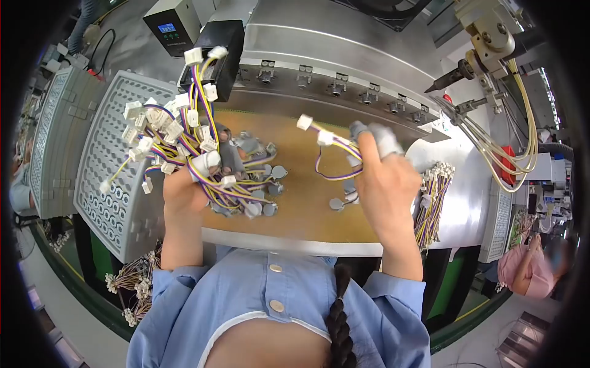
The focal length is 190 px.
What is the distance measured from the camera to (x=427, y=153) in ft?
1.590

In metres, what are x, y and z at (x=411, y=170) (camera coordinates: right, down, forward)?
(0.123, -0.021, 0.177)

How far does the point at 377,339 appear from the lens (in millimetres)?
168

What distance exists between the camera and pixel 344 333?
6.62 inches

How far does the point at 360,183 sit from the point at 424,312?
42.36 inches

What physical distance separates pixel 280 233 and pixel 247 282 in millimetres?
157

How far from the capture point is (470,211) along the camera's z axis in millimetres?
1516

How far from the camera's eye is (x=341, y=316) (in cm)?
18.7

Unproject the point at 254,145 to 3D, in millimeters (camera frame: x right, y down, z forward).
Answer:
(-67, -65, 271)

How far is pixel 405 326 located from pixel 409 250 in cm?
11.4

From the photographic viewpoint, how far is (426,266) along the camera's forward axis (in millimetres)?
782

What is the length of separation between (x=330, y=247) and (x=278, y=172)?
0.184m

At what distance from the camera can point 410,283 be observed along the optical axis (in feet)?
0.821

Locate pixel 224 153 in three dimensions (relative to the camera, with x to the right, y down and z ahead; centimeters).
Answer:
(-6.6, -3.2, 15.7)

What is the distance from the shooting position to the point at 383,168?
178mm

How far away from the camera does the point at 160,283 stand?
203 millimetres

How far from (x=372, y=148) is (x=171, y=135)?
7.37 inches
